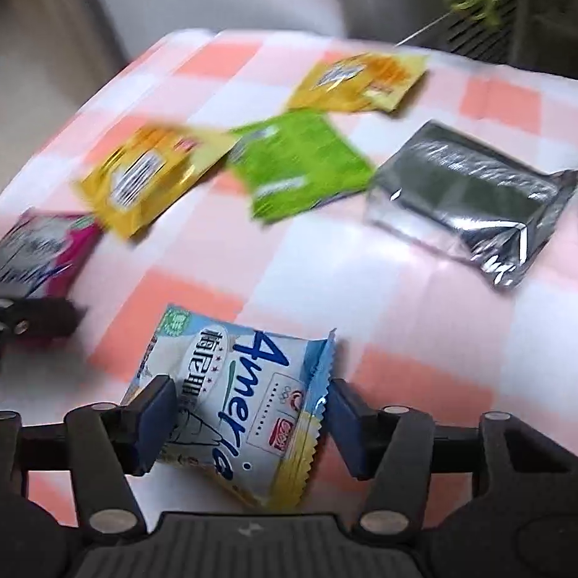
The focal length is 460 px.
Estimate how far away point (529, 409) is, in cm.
14.6
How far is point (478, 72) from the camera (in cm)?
27.5
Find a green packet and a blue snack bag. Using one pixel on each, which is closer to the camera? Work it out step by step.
Green packet: pixel (292, 161), depth ≈ 22.8 cm
Blue snack bag: pixel (250, 389), depth ≈ 15.0 cm
Compare the depths: 15.0 < 22.8
Answer: blue snack bag
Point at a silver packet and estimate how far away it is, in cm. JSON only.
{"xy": [446, 191], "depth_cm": 17.7}
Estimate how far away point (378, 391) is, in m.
0.17
